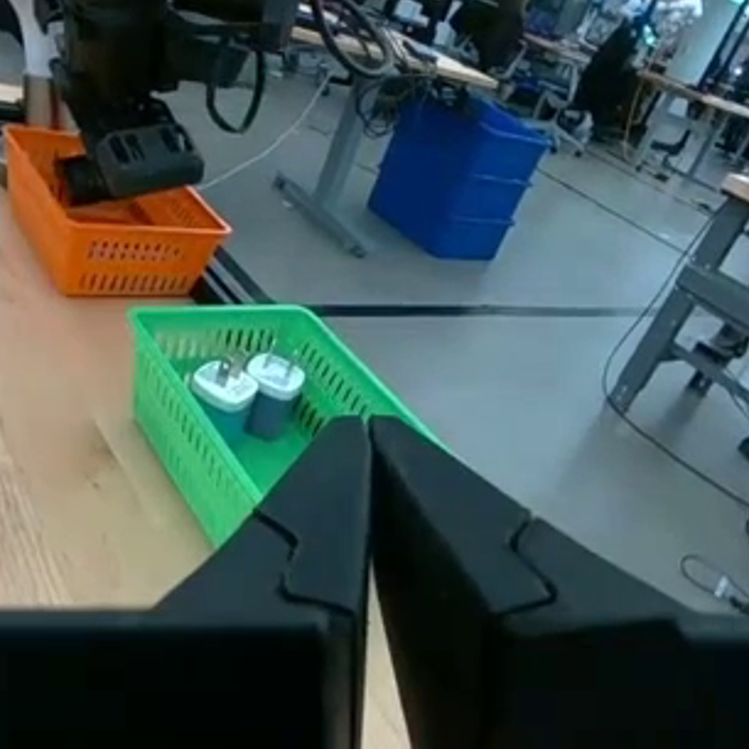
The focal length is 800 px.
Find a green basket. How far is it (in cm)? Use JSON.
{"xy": [187, 335], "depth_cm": 41.4}
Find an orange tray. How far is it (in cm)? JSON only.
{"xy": [131, 246], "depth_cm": 48.4}
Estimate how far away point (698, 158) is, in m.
5.10
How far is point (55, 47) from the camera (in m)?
0.54
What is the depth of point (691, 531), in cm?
207.8
